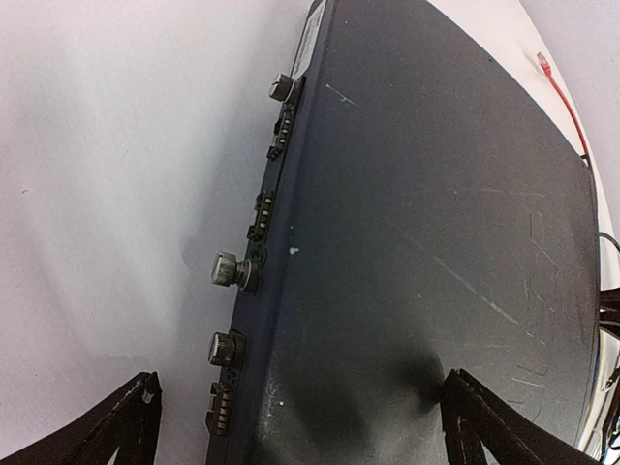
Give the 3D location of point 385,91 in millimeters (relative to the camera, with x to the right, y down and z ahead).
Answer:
(29, -46, 103)

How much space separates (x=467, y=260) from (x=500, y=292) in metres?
0.025

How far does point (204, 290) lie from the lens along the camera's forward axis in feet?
0.364

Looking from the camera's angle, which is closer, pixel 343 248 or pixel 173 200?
pixel 343 248

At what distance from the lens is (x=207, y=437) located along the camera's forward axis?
10.1 centimetres

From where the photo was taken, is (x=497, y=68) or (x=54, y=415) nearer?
(x=54, y=415)

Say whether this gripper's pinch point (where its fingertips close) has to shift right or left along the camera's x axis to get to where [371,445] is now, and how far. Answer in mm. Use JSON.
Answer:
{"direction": "right", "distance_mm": 20}

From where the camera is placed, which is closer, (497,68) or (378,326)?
(378,326)

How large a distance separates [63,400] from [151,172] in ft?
0.286

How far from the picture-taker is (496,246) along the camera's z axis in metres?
0.116

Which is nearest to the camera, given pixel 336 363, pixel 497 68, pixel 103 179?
pixel 336 363

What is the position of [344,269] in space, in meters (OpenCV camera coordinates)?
(0.011, 0.011, 0.084)

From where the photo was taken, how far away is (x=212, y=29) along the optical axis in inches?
5.06

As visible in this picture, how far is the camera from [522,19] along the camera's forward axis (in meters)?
0.342

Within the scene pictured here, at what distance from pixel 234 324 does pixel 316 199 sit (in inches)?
2.00

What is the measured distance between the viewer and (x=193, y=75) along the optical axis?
122 mm

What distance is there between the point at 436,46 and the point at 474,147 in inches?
1.97

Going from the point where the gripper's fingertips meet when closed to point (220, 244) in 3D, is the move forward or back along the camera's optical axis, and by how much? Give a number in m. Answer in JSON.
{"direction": "forward", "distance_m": 0.023}

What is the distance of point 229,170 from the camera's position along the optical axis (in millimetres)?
122

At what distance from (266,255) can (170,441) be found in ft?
0.259

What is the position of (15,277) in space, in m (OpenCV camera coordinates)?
(-0.096, 0.017, 0.082)

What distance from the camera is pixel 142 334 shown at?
0.099m

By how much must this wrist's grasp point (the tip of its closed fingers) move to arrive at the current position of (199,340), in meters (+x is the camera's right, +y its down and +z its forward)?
(-0.035, -0.013, 0.014)

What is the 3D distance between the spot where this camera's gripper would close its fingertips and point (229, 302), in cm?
4.1

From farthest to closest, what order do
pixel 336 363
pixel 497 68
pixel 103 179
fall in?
pixel 497 68 > pixel 103 179 > pixel 336 363

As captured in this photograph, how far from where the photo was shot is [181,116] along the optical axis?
11.7 cm

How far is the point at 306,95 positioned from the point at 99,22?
0.331 ft
